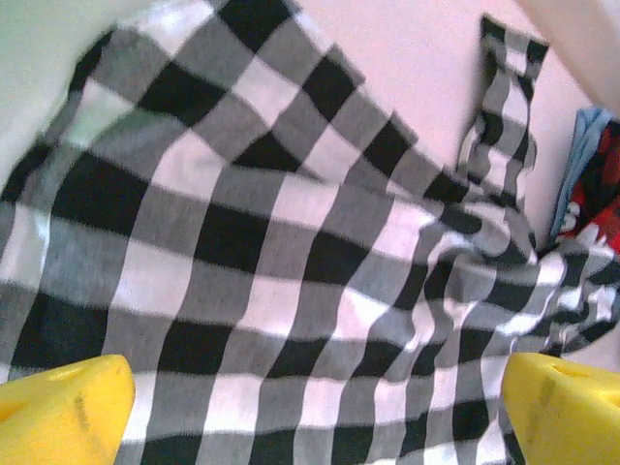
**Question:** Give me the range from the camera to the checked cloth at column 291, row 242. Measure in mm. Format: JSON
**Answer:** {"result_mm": 253}

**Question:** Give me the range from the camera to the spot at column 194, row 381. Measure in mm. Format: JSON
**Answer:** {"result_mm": 251}

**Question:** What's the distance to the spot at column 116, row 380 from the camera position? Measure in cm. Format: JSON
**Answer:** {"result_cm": 8.8}

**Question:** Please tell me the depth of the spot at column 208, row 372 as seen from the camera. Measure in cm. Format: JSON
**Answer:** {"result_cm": 25.3}

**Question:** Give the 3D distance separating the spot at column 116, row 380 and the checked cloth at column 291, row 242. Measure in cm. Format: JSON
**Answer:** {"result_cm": 17.0}

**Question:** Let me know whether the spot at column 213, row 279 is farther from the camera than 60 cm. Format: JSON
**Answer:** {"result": false}

